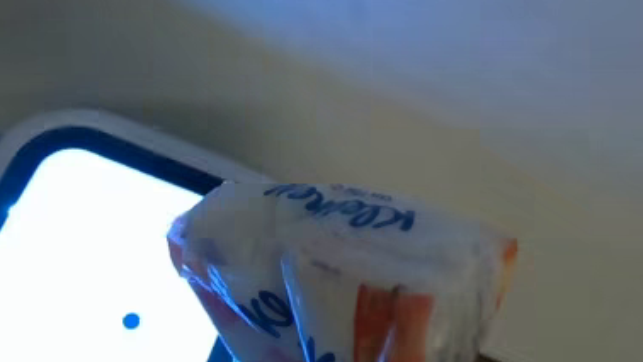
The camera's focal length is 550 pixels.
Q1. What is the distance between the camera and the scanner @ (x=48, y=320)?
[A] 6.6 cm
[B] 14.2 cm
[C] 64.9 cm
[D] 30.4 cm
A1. [B]

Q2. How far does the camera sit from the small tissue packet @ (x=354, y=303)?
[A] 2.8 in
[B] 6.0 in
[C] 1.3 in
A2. [A]

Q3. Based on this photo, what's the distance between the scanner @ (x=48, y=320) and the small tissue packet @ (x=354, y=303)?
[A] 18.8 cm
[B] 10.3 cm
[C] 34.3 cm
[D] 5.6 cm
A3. [B]

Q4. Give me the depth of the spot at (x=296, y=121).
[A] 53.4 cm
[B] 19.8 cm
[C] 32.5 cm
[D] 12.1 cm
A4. [B]

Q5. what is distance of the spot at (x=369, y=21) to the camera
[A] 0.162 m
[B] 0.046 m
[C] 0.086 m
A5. [A]

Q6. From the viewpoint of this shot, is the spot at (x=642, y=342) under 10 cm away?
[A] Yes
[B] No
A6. [B]

